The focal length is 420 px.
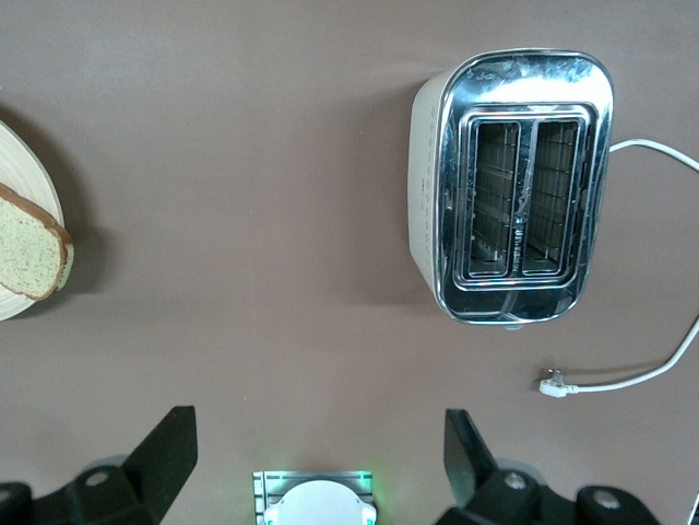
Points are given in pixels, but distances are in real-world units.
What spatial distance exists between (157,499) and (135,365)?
0.57m

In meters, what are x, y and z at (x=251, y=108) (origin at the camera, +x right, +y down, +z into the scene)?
(-0.123, -0.190, 0.516)

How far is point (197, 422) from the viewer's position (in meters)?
0.66

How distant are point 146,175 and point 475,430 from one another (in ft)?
1.75

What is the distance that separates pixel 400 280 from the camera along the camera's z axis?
59.2 cm

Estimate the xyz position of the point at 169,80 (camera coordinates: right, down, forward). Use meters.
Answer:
(-0.219, -0.220, 0.503)

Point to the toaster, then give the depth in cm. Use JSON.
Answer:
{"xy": [512, 186], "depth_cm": 39.9}

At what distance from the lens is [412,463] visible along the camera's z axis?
695 millimetres

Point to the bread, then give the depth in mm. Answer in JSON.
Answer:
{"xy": [28, 252], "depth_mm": 505}

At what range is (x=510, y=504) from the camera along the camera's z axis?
0.10 metres

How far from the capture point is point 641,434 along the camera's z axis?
0.69 metres

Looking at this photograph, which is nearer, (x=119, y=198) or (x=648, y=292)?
(x=119, y=198)

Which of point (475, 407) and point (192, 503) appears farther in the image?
point (192, 503)

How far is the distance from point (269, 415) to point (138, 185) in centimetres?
38.4

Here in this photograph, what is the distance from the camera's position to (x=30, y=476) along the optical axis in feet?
2.22

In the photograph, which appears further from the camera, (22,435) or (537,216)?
(22,435)

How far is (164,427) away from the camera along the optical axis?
5.15 inches

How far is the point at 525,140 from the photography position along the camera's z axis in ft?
1.22

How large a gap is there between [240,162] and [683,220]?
60.3cm
